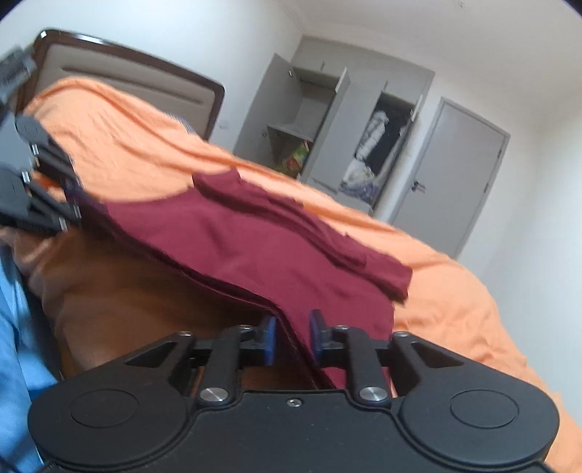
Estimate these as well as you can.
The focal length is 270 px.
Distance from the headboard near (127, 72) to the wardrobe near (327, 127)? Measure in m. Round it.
1.98 m
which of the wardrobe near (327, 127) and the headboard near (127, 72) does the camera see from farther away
the wardrobe
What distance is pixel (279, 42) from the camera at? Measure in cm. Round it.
232 cm
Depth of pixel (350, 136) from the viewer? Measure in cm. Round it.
263 cm
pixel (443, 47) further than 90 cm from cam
yep
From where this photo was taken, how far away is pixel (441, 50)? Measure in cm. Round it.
187 cm
